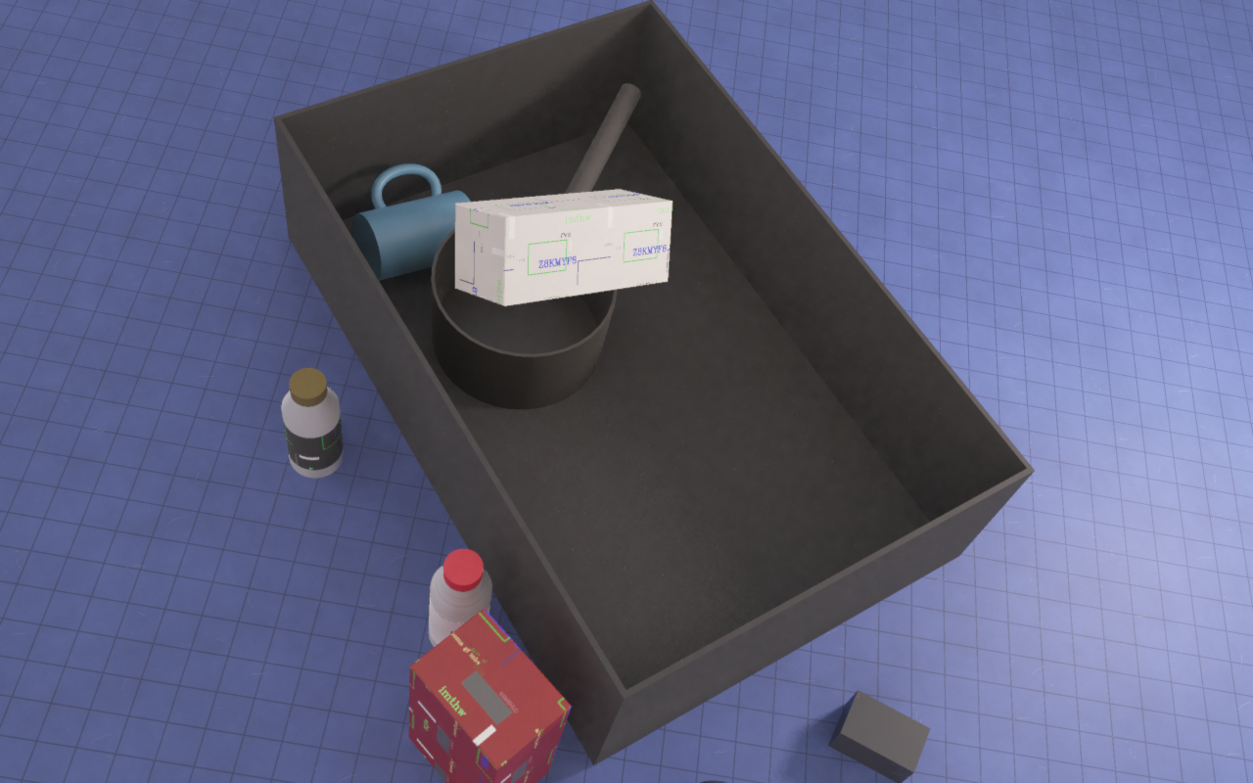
1. I'd like the distance from the camera to the spot at pixel (525, 57). Answer in mm. Leave out the unit.
1238
2. Given the spot at pixel (997, 66) and the bottle at (312, 425), return the one closer to the camera.
bottle at (312, 425)
3. 500 millimetres: is the spot at pixel (502, 459) farther than that from the camera?
Yes.
4. Report the depth value at the spot at pixel (1072, 488). Answer in mm. Leave out the unit.
1249
5. Tell me the distance from the viewpoint to the box at (561, 245). Answer in mm. Leave out the unit.
1048
6. What is the depth value of the block at (879, 737) in mm? Leave out the unit.
1048
7. Camera distance of the spot at pixel (581, 515) in mm? Leave out the unit.
1152
8. The spot at pixel (681, 699) is less than 2000 millimetres from camera, true?
Yes.
